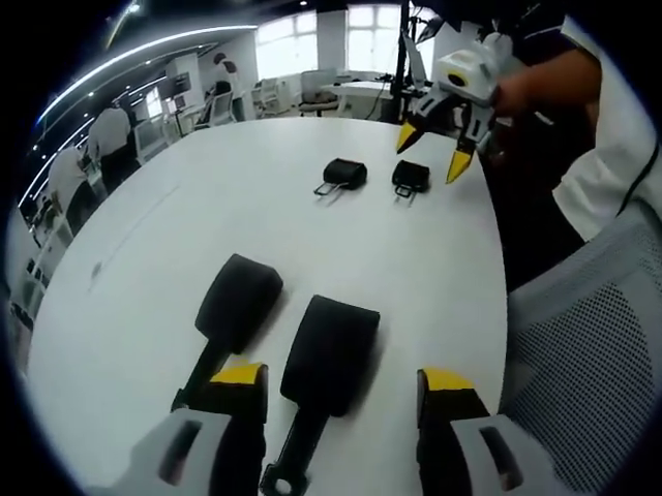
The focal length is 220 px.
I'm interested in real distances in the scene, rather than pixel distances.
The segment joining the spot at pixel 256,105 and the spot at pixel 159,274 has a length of 397 cm.
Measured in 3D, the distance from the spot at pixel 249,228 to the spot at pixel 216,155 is 33 cm.
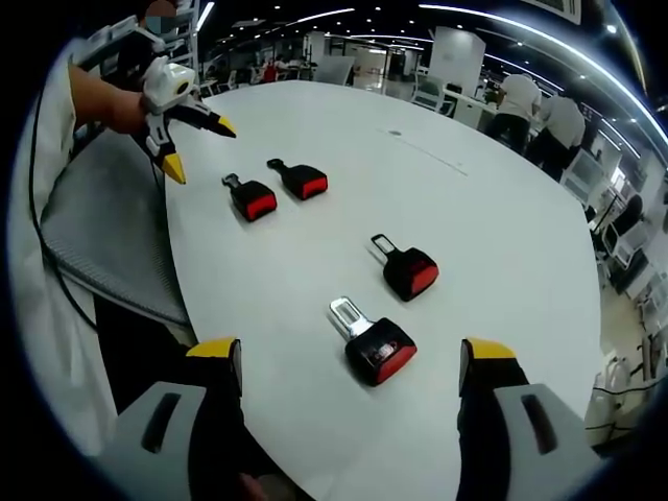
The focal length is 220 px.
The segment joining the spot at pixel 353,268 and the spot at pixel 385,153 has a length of 35 cm.
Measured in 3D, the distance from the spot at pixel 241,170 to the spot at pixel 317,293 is 31 cm.
